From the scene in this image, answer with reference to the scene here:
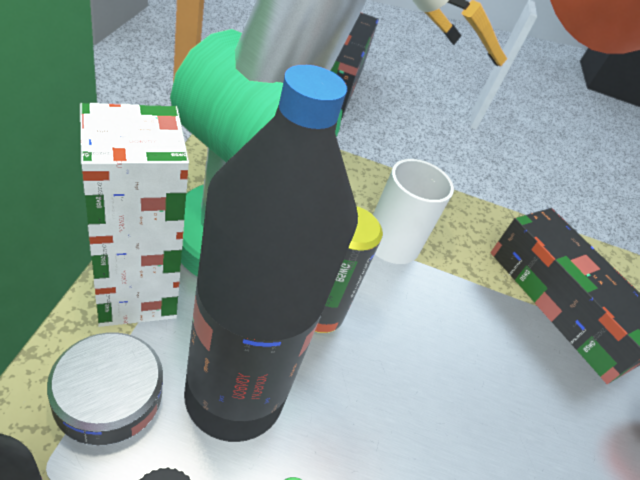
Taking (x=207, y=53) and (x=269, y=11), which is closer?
(x=269, y=11)

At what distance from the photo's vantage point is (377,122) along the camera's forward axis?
2.384m

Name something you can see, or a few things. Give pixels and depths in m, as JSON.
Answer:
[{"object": "can", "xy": [105, 388], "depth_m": 0.408}, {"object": "bottle", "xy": [269, 260], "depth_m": 0.276}]

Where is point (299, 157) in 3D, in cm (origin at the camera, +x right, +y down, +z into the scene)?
(-1.0, -4.0, 25.9)

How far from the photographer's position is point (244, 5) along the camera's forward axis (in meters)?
2.872

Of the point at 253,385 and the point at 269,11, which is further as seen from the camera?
the point at 269,11

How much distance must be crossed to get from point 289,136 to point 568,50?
3920mm

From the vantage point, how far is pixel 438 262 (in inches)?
25.51

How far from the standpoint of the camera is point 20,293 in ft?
2.612

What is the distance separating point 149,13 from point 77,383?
8.384ft

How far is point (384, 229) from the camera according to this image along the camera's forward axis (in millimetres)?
601

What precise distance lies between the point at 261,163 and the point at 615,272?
20.00 inches

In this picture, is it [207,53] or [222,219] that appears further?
[207,53]

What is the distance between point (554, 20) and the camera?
11.512 ft

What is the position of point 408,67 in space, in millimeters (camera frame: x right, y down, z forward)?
(472, -920, 2832)

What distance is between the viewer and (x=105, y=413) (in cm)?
39.5

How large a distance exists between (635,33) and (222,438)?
1.330 feet

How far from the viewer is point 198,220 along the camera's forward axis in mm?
550
